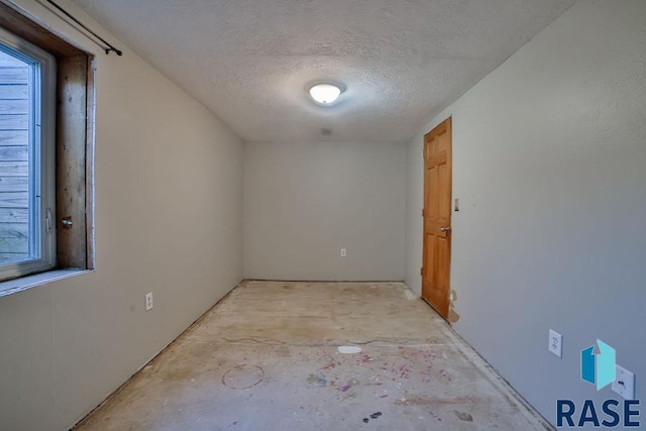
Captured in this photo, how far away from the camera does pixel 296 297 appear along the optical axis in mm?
3559

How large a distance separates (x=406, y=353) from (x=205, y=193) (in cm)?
238

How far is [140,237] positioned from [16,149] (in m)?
0.78

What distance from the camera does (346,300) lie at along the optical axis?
3.47 m

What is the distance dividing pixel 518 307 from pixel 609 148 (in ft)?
3.30

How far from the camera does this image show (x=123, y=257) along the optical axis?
179 centimetres

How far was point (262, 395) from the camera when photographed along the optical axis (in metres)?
1.70

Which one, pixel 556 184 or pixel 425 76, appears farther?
pixel 425 76

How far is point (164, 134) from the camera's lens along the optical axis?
7.16 feet

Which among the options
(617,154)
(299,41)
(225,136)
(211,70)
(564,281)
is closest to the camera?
(617,154)

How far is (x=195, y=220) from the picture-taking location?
2752mm

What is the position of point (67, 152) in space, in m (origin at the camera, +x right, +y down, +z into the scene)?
(-1.37, -0.33, 1.53)

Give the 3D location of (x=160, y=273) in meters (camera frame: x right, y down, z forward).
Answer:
(-1.24, 0.44, 2.19)

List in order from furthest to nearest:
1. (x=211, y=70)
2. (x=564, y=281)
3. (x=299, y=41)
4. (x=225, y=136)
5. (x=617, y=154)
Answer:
(x=225, y=136)
(x=211, y=70)
(x=299, y=41)
(x=564, y=281)
(x=617, y=154)

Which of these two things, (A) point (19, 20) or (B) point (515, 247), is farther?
(B) point (515, 247)

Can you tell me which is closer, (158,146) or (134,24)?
(134,24)

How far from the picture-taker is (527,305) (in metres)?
1.68

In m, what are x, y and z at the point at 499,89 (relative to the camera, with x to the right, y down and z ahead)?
(1.20, -0.86, 1.96)

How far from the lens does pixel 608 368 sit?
3.91ft

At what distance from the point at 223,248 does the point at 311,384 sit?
84.3 inches

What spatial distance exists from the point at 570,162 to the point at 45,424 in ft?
8.95

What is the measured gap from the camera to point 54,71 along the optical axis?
150 cm

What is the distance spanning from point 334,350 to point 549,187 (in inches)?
70.5
